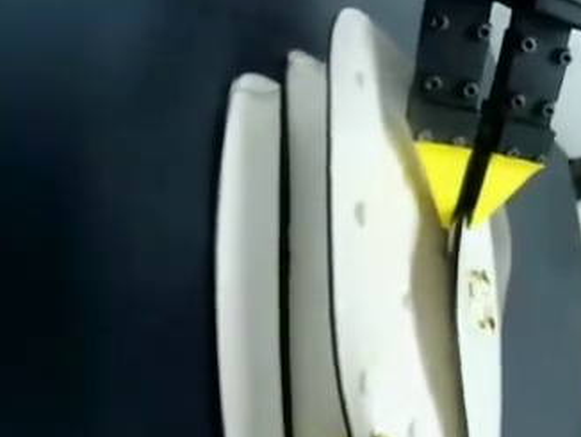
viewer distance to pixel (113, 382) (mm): 107
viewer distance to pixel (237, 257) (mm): 140
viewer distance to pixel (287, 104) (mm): 171
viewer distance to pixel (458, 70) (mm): 113
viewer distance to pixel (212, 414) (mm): 123
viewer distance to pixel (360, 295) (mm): 113
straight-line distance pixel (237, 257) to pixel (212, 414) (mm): 59
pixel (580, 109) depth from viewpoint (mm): 405
